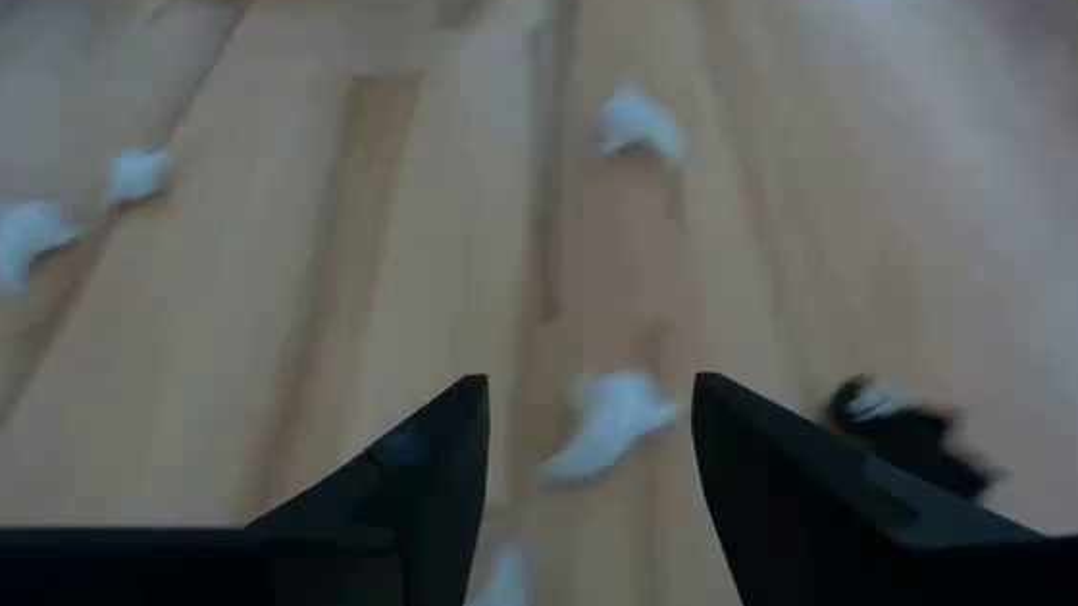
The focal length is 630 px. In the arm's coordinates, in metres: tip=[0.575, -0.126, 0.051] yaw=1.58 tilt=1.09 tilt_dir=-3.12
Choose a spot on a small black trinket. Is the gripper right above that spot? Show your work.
Small black trinket: at (892, 422)
Spot straight below the gripper: (578, 505)
Error right in the picture ~ 0.072 m
Error up in the picture ~ 0.013 m
Picture right, in the arm's axes = (cos(yaw), sin(yaw)) = (cos(1.58), sin(1.58)) = (-0.009, 1.000)
Picture up, in the arm's axes = (-sin(yaw), cos(yaw)) = (-1.000, -0.009)
Move = error right * picture right + error up * picture up = 0.072 * (-0.009, 1.000) + 0.013 * (-1.000, -0.009) = (-0.014, 0.072) m
Target = tip + move = (0.575, -0.126) + (-0.014, 0.072) = (0.561, -0.054) m
Length of the move = sqrt((-0.014)**2 + 0.072**2) = 0.073 m
Lined up (within 0.02 m)? 0.073 >= 0.02, so no
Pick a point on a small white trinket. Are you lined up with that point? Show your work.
Small white trinket: at (611, 420)
Spot straight below the gripper: (578, 505)
Error right in the picture ~ 0.009 m
Error up in the picture ~ 0.022 m
Picture right, in the arm's axes = (cos(yaw), sin(yaw)) = (cos(1.58), sin(1.58)) = (-0.009, 1.000)
Picture up, in the arm's axes = (-sin(yaw), cos(yaw)) = (-1.000, -0.009)
Move = error right * picture right + error up * picture up = 0.009 * (-0.009, 1.000) + 0.022 * (-1.000, -0.009) = (-0.022, 0.009) m
Target = tip + move = (0.575, -0.126) + (-0.022, 0.009) = (0.553, -0.117) m
Length of the move = sqrt((-0.022)**2 + 0.009**2) = 0.024 m
Lined up (within 0.02 m)? 0.024 >= 0.02, so no
